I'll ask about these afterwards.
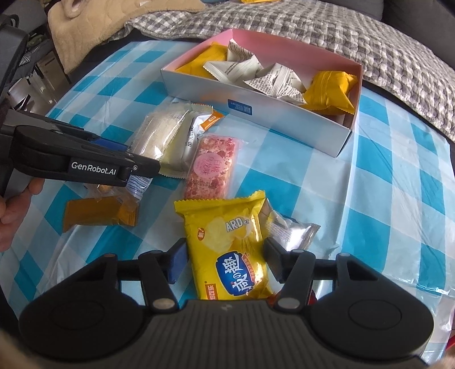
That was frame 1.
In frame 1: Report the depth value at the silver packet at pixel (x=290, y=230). about 0.162 m
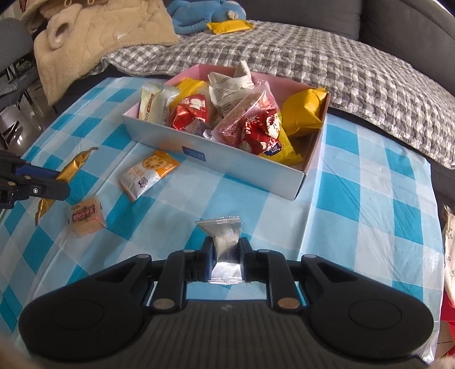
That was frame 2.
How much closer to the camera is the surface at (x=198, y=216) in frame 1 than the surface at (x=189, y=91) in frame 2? 0.155 m
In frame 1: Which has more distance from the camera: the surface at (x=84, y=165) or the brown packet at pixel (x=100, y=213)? the brown packet at pixel (x=100, y=213)
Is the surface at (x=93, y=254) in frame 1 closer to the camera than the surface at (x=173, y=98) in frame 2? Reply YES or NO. YES
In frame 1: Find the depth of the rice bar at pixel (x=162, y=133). about 0.203 m
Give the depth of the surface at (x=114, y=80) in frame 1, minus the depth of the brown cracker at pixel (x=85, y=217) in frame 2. 0.134 m
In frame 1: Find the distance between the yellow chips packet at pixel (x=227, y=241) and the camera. about 0.140 m
